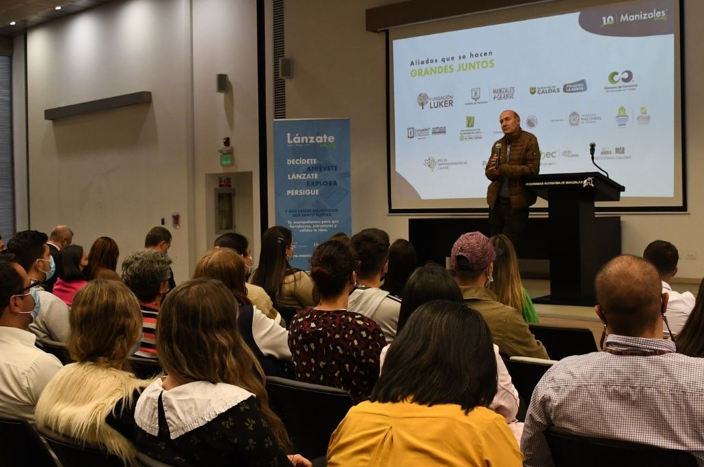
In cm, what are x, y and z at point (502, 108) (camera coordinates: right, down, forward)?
(165, -137, 843)

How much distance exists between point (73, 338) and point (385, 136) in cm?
739

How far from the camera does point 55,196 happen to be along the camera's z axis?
14215mm

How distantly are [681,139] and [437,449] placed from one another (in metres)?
6.52

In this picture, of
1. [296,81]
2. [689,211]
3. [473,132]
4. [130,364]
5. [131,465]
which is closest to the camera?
[131,465]

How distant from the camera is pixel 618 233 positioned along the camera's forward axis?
7565 mm

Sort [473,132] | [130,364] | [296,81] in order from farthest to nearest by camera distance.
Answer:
[296,81] → [473,132] → [130,364]

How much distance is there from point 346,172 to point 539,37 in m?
2.67

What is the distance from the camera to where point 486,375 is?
5.58 ft

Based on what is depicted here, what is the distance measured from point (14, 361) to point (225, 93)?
9.07 meters

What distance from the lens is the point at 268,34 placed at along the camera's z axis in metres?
10.7

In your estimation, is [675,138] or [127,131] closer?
[675,138]

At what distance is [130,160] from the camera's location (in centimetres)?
1270

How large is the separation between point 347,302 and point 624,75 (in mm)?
5442

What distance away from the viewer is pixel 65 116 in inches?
546

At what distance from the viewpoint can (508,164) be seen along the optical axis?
22.3ft

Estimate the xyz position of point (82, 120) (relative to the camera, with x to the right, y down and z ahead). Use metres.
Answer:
(-4.71, -1.98, 13.63)

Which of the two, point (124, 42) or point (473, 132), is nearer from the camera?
point (473, 132)

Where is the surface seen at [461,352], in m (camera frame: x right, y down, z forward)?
(0.24, 0.26, 1.69)

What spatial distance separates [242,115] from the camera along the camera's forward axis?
1107 centimetres

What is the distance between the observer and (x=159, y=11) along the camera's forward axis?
12.1 metres

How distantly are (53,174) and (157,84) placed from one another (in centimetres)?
340

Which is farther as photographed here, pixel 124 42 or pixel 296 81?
pixel 124 42
